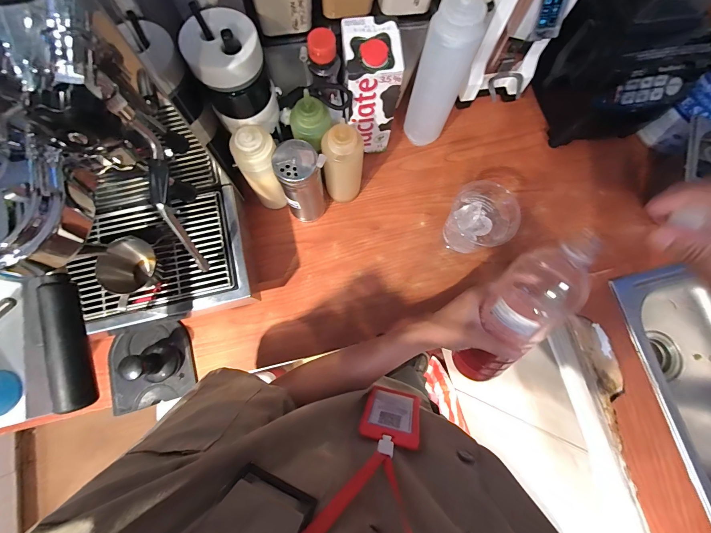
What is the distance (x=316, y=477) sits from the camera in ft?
0.844

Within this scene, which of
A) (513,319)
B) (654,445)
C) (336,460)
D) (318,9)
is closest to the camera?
(336,460)

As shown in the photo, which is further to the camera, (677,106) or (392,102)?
(677,106)

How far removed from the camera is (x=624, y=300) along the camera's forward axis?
55.3 cm

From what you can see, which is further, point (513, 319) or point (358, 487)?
point (513, 319)

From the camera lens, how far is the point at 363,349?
0.407 metres

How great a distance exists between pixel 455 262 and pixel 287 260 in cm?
29.2

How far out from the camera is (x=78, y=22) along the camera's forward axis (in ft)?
0.734

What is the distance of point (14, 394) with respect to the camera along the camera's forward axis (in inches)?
15.48

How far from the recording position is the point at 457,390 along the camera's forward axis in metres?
1.212

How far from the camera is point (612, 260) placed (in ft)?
1.825

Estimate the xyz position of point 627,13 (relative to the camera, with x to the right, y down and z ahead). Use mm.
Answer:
(413, -385, 471)

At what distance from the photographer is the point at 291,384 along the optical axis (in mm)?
379

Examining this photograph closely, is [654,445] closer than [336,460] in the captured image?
No

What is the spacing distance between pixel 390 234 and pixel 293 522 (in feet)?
1.408

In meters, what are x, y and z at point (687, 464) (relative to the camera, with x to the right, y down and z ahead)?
(0.515, 0.308, 0.482)

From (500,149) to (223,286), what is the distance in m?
0.556

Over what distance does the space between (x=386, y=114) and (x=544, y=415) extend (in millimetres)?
691

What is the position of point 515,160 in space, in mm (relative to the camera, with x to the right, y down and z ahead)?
(304, -201, 590)

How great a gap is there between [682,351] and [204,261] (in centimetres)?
104.3

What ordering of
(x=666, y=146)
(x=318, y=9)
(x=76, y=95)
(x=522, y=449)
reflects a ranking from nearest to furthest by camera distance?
1. (x=76, y=95)
2. (x=318, y=9)
3. (x=666, y=146)
4. (x=522, y=449)

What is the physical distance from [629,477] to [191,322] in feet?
2.399

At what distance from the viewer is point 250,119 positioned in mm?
416
